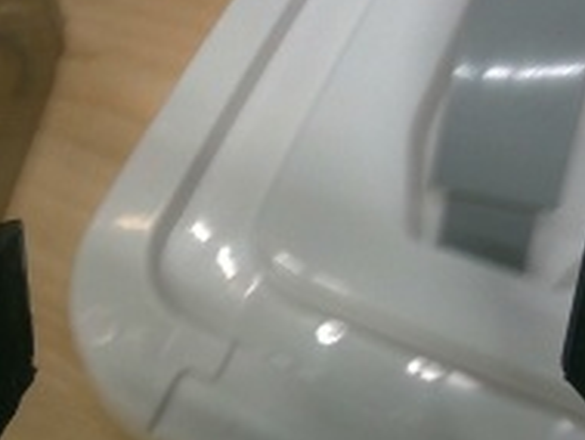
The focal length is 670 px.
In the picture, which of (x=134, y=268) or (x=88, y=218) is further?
(x=88, y=218)

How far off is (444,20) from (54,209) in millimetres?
116

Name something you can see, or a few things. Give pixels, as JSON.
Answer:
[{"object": "grey handle", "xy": [540, 29]}]

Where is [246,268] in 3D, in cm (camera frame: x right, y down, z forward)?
(-1.1, 1.1, 14.8)

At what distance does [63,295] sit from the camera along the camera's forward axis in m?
0.155

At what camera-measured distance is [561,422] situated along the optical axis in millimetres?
134

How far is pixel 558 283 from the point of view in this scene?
0.148 metres

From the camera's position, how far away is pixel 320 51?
181mm

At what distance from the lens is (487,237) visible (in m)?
0.155

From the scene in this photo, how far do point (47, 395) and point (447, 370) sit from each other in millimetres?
86

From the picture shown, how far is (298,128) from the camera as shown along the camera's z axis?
167 millimetres

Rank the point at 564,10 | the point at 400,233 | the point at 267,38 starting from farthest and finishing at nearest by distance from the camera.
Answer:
the point at 267,38, the point at 400,233, the point at 564,10

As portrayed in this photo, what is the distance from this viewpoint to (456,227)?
0.156 metres

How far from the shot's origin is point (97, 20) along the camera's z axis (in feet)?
0.665

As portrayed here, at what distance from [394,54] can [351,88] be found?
0.016m

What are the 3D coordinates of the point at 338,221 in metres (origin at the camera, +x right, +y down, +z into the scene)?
(0.010, 0.000, 0.158)

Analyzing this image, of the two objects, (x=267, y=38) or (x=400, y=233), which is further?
(x=267, y=38)
